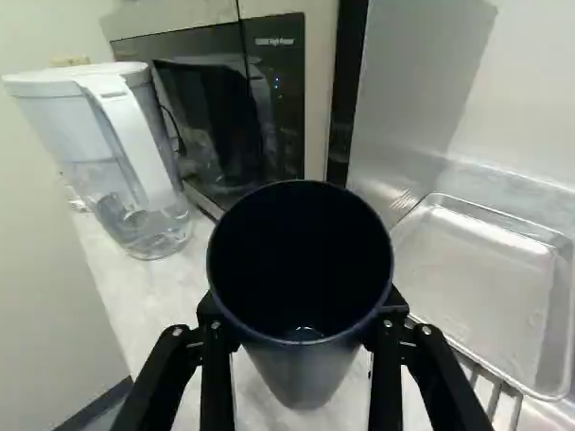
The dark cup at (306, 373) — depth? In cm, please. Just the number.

9.9

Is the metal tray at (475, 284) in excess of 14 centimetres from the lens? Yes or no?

Yes.

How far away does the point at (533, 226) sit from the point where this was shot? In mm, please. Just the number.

344

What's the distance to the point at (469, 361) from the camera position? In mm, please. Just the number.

212

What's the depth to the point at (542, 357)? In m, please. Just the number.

0.200

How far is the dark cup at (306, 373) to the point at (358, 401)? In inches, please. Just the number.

6.1

